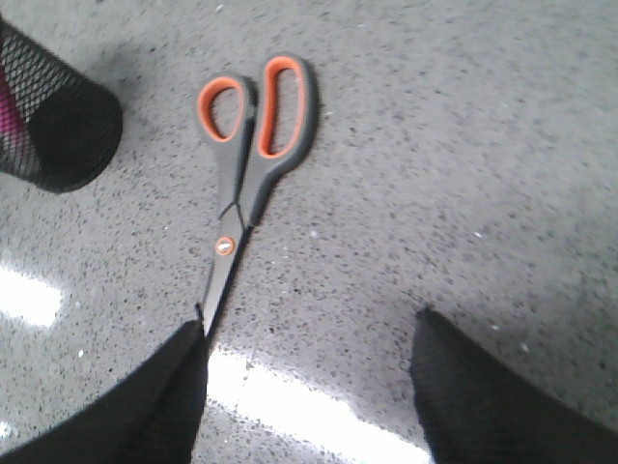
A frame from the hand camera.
Prompt: What is the depth value of pixel [586, 198]? Use a full sentence.
Response: From the viewpoint of this photo, pixel [586, 198] is 0.225 m away.

Prompt: Am I right that the bin @ [57, 127] is closer to the camera than pixel [543, 246], or not? Return a boolean.
Response: false

Prompt: Camera distance of the scissors @ [241, 184]? Use a full sentence.
Response: The depth of the scissors @ [241, 184] is 0.273 m.

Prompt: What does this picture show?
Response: A pair of scissors lies on a speckled grey surface near a dark mesh container, with two dark gripper fingers at the bottom edge.

Prompt: Is pixel [585, 237] in excess of 0.53 m from the lens? Return a boolean.
Response: false

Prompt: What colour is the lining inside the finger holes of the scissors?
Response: Orange

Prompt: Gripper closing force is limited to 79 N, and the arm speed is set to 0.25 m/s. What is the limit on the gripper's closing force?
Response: 79 N

